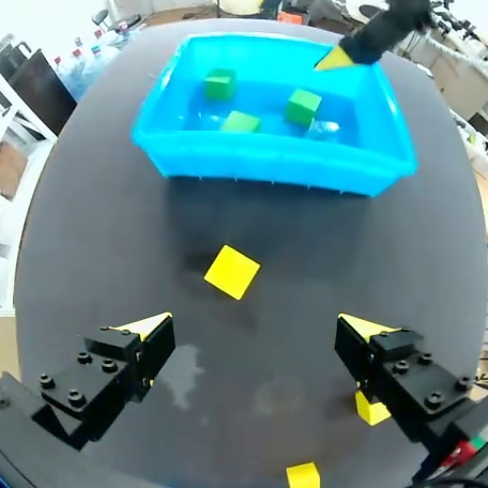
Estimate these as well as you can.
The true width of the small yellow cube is 3.1 cm.
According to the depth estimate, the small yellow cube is 16.3 cm from the camera.
